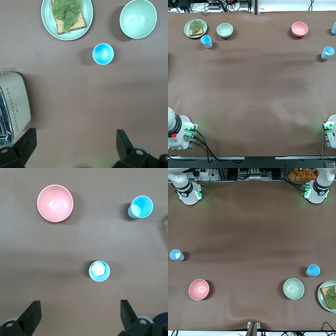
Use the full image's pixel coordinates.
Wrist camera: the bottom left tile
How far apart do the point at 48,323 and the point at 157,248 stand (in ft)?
1.876

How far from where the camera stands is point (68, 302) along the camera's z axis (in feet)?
1.938

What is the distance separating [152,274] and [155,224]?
21.1 cm

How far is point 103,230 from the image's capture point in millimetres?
550

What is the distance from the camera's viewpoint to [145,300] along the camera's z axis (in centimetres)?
57.1

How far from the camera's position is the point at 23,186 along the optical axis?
1.807ft

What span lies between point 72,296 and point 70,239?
24.2 cm

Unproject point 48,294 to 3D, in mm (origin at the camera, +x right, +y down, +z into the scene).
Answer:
(-153, 183, 592)

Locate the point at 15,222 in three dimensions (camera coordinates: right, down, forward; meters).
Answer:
(-0.283, -0.120, 0.568)

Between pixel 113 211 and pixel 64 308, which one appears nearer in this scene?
pixel 113 211

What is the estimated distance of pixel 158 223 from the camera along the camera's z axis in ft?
1.752

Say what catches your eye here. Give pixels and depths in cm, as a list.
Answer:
- pink bowl (54, 202): 54.1 cm

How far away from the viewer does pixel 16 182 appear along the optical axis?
1.807 feet

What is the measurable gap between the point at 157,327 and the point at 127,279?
484 millimetres

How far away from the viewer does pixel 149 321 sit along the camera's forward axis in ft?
0.336

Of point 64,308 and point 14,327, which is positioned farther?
point 64,308

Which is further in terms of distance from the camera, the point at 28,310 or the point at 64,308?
the point at 64,308

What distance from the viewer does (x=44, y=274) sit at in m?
0.584
